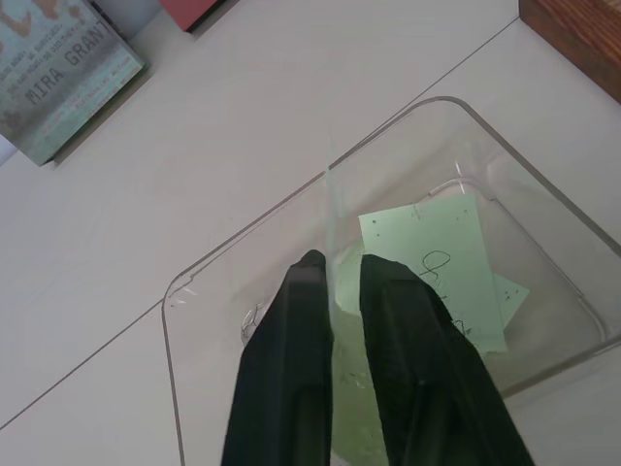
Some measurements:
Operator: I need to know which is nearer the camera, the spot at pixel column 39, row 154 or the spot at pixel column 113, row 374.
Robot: The spot at pixel column 113, row 374.
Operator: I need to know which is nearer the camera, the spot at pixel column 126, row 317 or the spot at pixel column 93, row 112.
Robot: The spot at pixel column 126, row 317.
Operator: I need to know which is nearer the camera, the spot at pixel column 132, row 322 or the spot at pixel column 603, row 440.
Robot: The spot at pixel column 603, row 440.
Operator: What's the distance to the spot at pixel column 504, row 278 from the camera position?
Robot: Around 0.149 metres.
